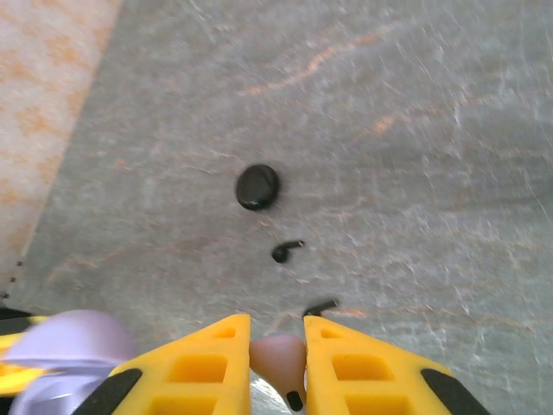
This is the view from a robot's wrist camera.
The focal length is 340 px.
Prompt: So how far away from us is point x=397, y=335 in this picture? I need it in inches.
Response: Approximately 10.3 inches

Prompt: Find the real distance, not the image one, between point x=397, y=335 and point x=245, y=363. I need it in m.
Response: Approximately 0.230 metres

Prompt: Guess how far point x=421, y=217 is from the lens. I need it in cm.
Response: Approximately 27.4 centimetres

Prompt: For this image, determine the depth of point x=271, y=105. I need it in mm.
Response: Approximately 382 millimetres

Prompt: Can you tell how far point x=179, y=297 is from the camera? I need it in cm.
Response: Approximately 37.8 centimetres

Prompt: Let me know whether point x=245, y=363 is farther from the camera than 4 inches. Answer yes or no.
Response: No

